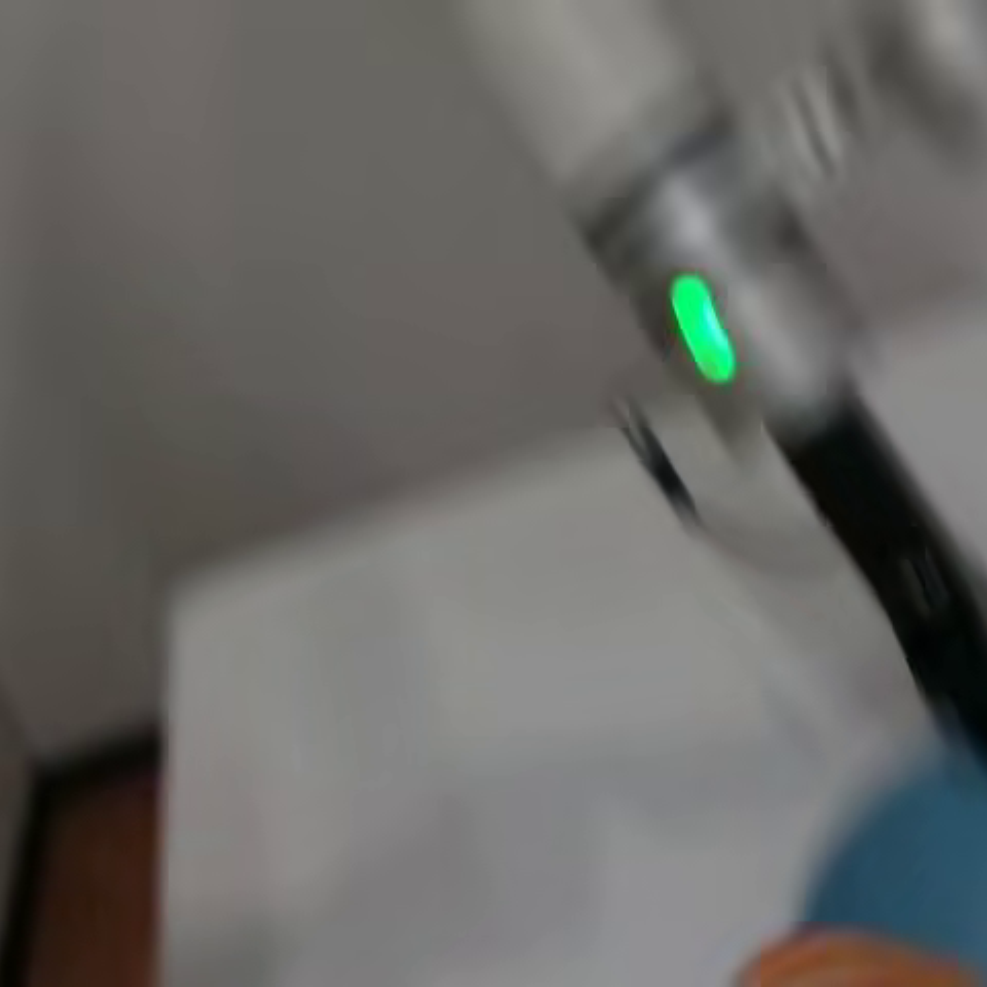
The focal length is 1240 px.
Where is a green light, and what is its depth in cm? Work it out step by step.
Pixel: (696, 332)
Edges: (680, 274), (723, 383)
Apparent size = √((723 − 680)² + (383 − 274)²) = 117 px
Physical size ≈ 3.3 cm
Depth = focal length × physical size ÷ apparent size = 1240 × 3.3 ÷ 117 = 35.0 cm
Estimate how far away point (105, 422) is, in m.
1.26
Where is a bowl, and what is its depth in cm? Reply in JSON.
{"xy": [959, 887], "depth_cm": 43.6}
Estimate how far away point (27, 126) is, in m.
1.10
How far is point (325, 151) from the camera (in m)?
1.12
